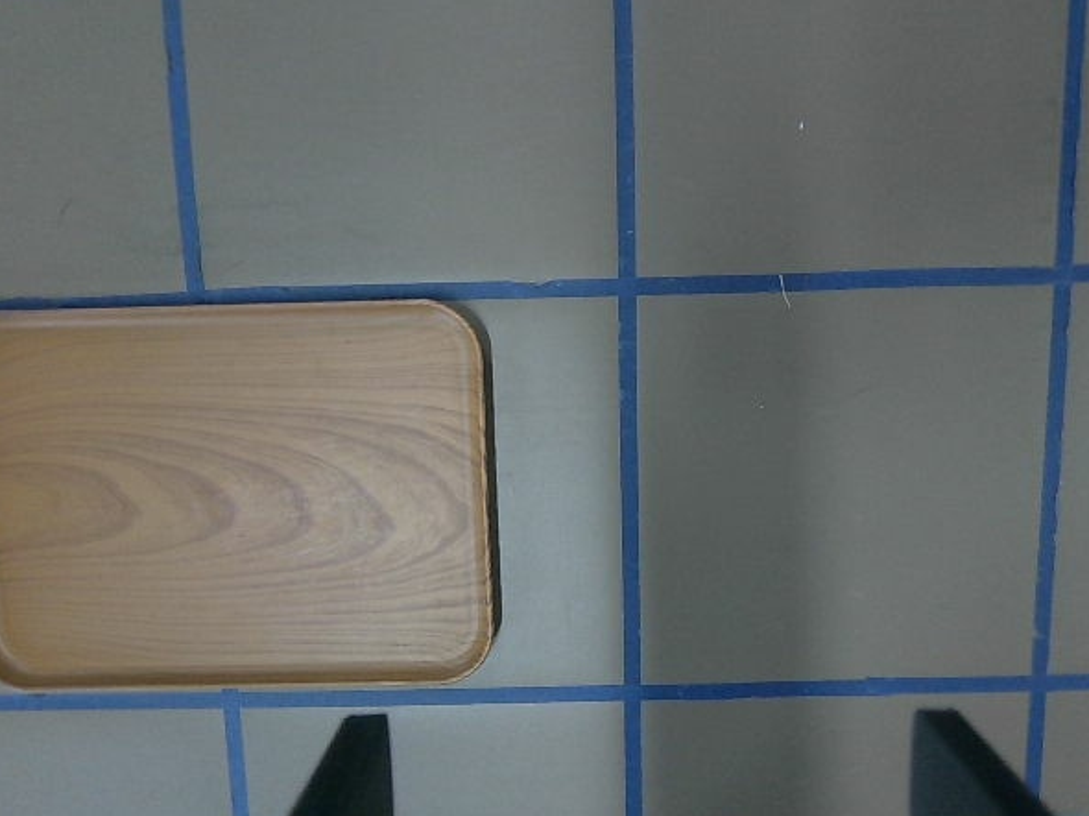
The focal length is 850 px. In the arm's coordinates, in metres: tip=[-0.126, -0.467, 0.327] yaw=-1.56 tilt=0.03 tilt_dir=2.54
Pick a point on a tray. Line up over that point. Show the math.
Tray: at (235, 495)
Going straight down, the gripper lands at: (612, 448)
Gap right in the picture ≈ -0.220 m
Gap up in the picture ≈ -0.026 m
Picture right, in the arm's axes = (cos(yaw), sin(yaw)) = (cos(-1.56), sin(-1.56)) = (0.011, -1.000)
Picture up, in the arm's axes = (-sin(yaw), cos(yaw)) = (1.000, 0.011)
Move = gap right × picture right + gap up × picture up = -0.220 × (0.011, -1.000) + (-0.026) × (1.000, 0.011) = (-0.028, 0.220) m
Goal = tip + move = (-0.126, -0.467) + (-0.028, 0.220) = (-0.154, -0.247) m
Length of the move = √((-0.028)² + 0.220²) = 0.222 m
Lined up before the move (within 0.02 m)? 0.222 ≥ 0.02, so no
